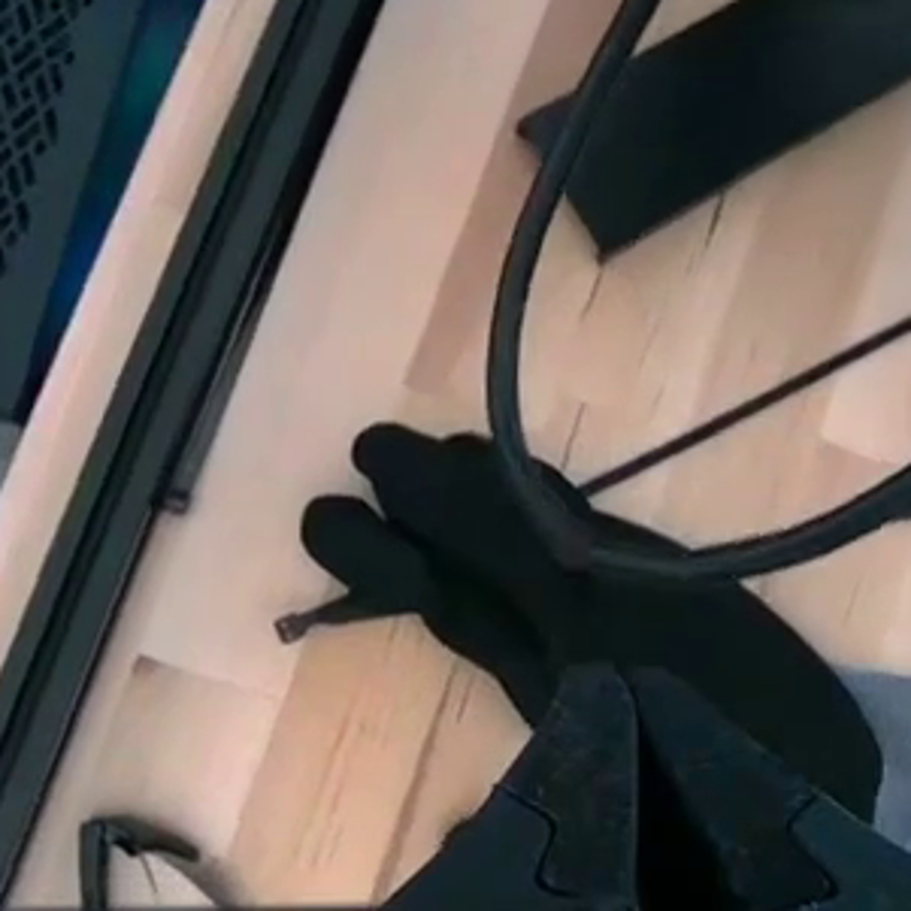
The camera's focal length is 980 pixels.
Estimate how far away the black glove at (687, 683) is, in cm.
31.0
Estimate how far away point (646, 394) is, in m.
0.319
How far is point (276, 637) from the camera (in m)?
0.296
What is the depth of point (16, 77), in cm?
53.3
